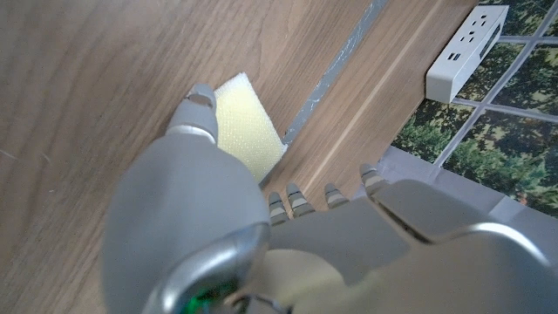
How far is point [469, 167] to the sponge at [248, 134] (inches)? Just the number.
15
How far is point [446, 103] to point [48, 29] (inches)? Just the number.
21
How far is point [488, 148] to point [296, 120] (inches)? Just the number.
14
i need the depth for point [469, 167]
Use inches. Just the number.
13
